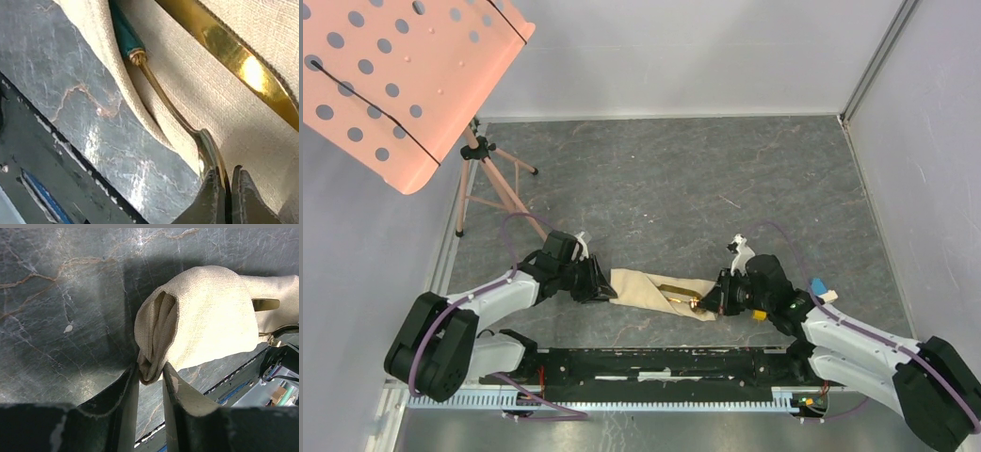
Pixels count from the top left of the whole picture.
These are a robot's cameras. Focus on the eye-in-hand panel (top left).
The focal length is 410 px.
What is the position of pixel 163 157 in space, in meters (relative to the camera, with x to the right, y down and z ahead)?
(0.009, 0.026, 0.228)

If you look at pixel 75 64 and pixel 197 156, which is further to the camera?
pixel 75 64

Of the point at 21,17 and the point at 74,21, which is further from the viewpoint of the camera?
the point at 21,17

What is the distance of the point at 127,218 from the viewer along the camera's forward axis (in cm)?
26.6

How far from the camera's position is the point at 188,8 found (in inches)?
6.59

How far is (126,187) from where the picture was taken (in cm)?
26.5

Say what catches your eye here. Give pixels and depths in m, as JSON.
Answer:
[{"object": "gold spoon", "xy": [158, 89], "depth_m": 0.186}, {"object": "gold knife", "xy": [224, 47], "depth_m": 0.155}]

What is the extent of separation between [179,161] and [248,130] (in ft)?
0.223

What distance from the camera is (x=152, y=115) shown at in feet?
0.630

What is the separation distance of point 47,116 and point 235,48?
0.225 metres

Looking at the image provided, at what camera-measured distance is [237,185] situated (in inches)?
4.74

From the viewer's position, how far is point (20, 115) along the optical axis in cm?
38.7

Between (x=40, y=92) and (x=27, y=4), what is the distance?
0.068 meters

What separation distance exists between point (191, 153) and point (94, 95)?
0.407ft

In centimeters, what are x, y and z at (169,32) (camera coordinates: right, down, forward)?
(1.0, -3.6, 18.8)

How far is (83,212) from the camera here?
317mm

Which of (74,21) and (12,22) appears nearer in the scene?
(74,21)

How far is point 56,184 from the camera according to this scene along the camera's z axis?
0.347m
